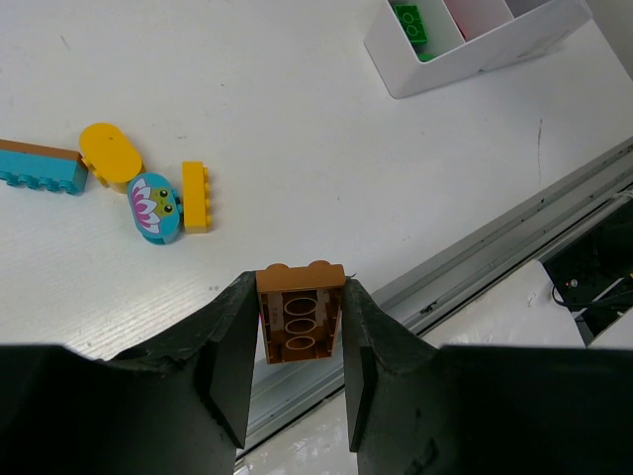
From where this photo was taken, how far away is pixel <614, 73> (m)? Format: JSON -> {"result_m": 0.599}
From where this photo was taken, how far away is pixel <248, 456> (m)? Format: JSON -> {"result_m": 0.352}
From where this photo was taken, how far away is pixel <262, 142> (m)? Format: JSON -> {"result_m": 0.423}
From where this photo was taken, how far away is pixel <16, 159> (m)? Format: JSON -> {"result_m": 0.327}
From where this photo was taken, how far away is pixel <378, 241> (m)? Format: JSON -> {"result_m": 0.434}
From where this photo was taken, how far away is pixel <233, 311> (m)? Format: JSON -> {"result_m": 0.103}
